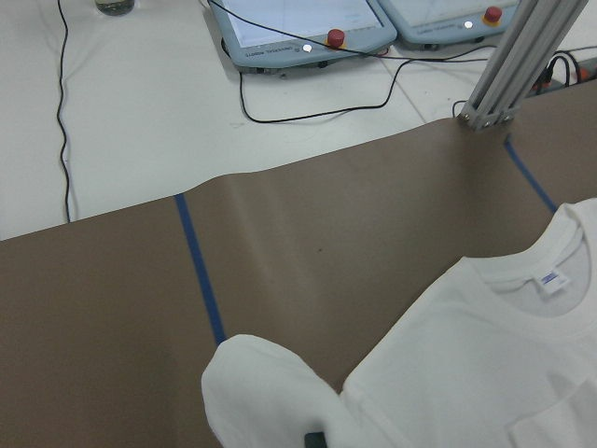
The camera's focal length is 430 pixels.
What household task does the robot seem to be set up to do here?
Folding or handling clothing
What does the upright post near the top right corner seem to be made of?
Metal, probably aluminium
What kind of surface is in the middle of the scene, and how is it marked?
It is a flat brown surface marked with blue stripes.
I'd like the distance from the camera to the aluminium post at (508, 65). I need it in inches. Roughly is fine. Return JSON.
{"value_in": 18}
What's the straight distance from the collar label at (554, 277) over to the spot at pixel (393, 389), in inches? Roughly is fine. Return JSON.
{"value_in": 8}
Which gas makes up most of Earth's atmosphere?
Nitrogen
